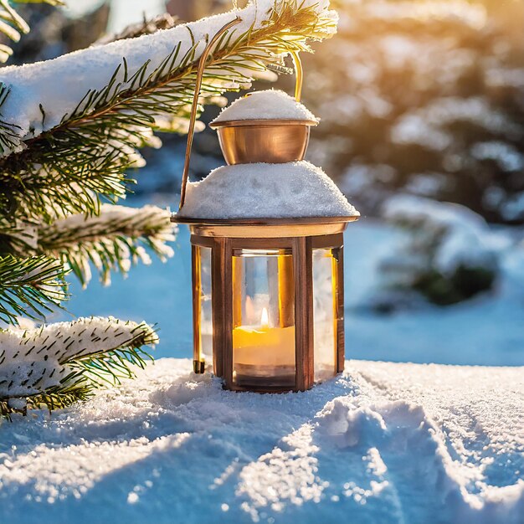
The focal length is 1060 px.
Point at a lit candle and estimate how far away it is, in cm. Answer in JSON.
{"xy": [264, 351], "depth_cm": 79.0}
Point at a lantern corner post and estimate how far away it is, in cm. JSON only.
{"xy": [303, 312], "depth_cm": 77.8}
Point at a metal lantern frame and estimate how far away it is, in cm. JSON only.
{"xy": [262, 238], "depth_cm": 76.7}
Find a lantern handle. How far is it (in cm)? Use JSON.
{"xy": [195, 105], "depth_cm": 74.4}
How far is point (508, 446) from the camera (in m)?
0.687
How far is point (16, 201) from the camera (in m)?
0.767
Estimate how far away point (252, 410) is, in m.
0.734
